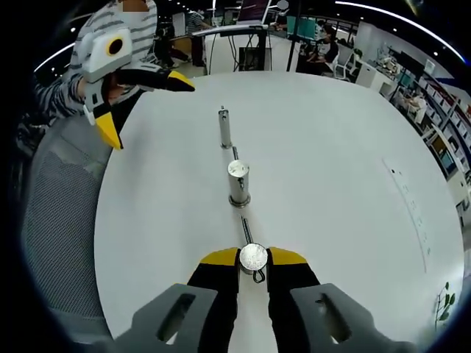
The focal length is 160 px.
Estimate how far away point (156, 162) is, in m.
0.22
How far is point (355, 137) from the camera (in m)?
0.28
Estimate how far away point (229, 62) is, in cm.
149.0
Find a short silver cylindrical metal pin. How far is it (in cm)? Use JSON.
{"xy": [238, 169], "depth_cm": 13.7}
